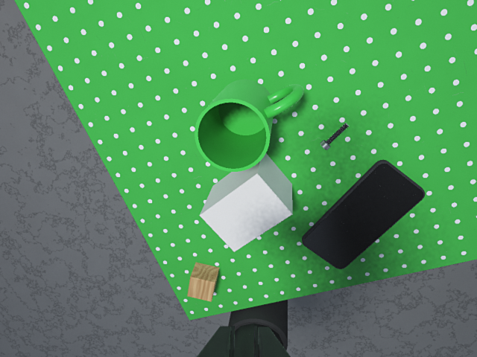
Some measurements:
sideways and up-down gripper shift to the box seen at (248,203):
0.1 in right; 0.6 in up
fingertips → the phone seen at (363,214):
13.1 in
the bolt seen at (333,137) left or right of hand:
Right
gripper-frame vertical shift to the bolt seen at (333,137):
3.3 in up
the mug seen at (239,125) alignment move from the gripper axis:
0.3 in left; 3.8 in up
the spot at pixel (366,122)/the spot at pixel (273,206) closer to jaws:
The spot at pixel (273,206)
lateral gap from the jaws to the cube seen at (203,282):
2.2 in left
